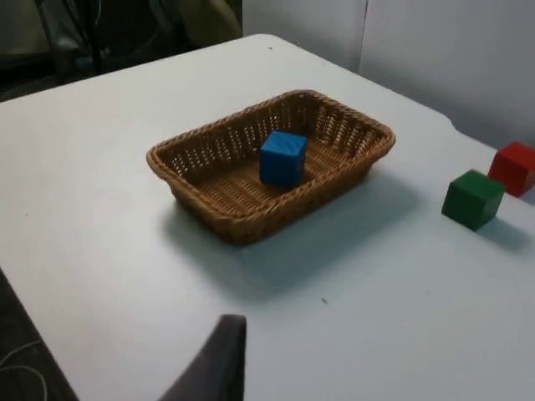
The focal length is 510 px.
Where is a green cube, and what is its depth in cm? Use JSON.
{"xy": [472, 200], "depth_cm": 61.2}
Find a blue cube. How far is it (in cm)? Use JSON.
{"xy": [282, 150], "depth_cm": 64.5}
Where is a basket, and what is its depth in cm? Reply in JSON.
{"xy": [209, 164], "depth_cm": 69.8}
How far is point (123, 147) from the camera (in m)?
0.760
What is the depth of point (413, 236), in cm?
62.1
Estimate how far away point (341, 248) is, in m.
0.600
